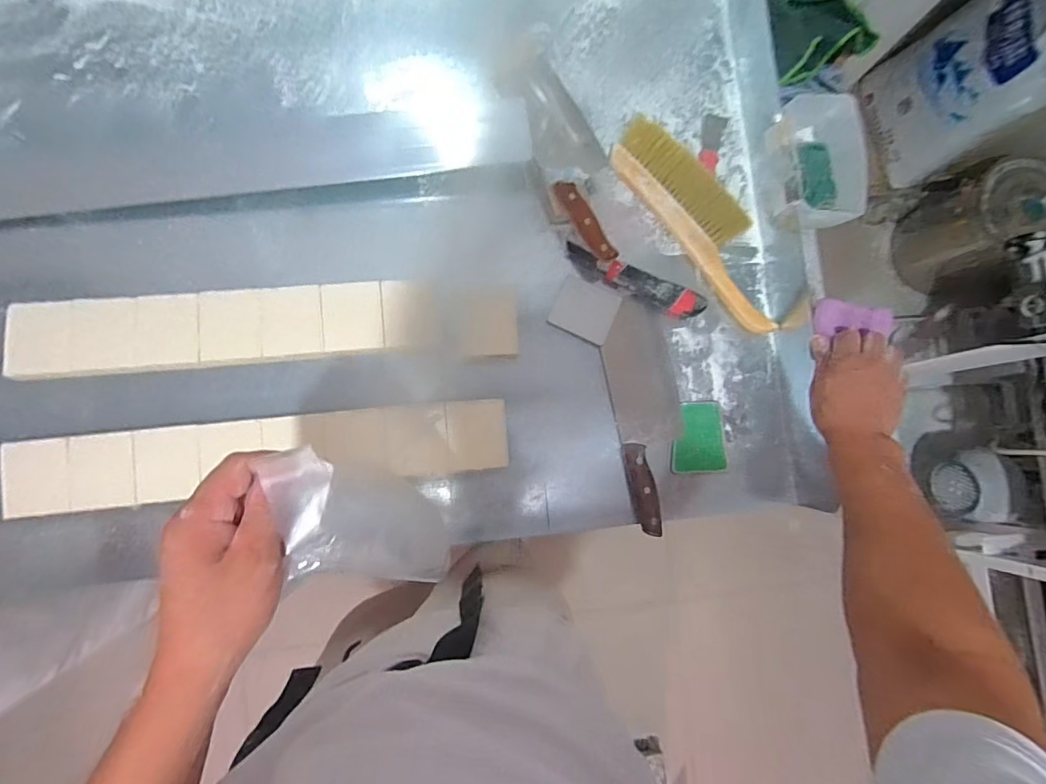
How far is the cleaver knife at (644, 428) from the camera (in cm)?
67.8
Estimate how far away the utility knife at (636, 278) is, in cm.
69.4
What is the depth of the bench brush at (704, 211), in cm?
70.6
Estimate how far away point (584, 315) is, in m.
0.69
